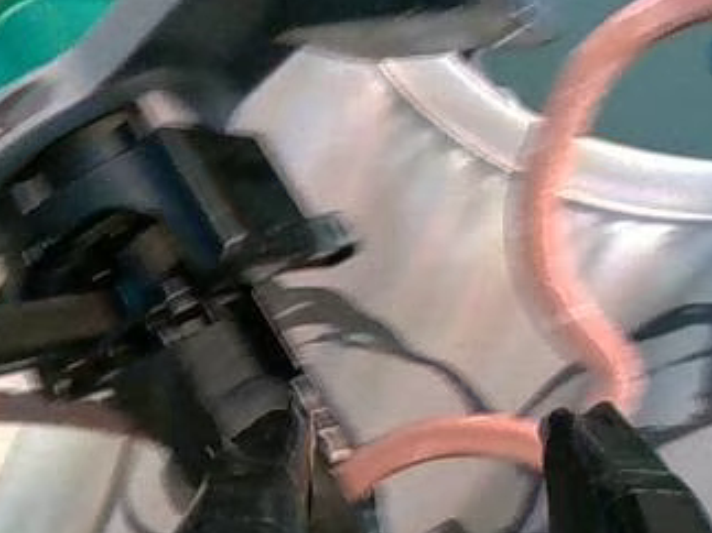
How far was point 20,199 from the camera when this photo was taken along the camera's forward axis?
16.0cm

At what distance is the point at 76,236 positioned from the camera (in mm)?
155

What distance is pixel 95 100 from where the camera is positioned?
0.151m

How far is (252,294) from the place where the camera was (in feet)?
0.527

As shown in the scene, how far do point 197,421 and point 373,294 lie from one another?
19.5cm

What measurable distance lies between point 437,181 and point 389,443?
178 millimetres

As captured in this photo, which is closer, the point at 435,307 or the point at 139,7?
the point at 139,7

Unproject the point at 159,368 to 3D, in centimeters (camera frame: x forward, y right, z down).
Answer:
(15.5, -3.4, 1.8)

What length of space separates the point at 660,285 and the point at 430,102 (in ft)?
0.327

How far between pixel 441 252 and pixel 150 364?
7.43 inches

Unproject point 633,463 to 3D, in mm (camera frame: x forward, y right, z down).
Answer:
(87, 27, 20)

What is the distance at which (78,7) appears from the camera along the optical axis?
6.86 inches

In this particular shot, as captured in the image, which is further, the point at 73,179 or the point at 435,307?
the point at 435,307

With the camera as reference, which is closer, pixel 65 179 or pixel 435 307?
pixel 65 179

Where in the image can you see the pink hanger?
(598, 60)

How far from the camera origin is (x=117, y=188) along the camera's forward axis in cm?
15.1

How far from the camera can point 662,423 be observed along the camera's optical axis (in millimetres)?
295

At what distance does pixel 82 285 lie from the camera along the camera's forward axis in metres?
0.163
